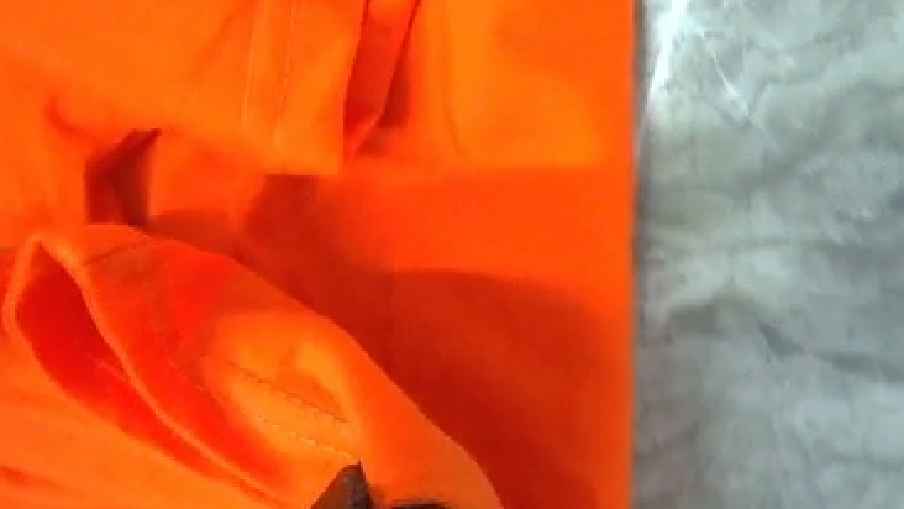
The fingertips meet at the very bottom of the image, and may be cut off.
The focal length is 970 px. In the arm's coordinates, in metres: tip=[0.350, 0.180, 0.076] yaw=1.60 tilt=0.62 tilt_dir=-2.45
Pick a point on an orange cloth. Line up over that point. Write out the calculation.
Orange cloth: at (191, 107)
Spot straight below the gripper: (501, 364)
Offset right in the picture ≈ -0.052 m
Offset up in the picture ≈ 0.051 m
Picture right, in the arm's axes = (cos(yaw), sin(yaw)) = (cos(1.60), sin(1.60)) = (-0.029, 1.000)
Picture up, in the arm's axes = (-sin(yaw), cos(yaw)) = (-1.000, -0.029)
Move = offset right × picture right + offset up × picture up = -0.052 × (-0.029, 1.000) + 0.051 × (-1.000, -0.029) = (-0.049, -0.053) m
New position = tip + move = (0.350, 0.180) + (-0.049, -0.053) = (0.301, 0.127) m
Distance to move = √((-0.049)² + (-0.053)²) = 0.072 m
Lined up before moving (within 0.02 m)? 0.072 ≥ 0.02, so no
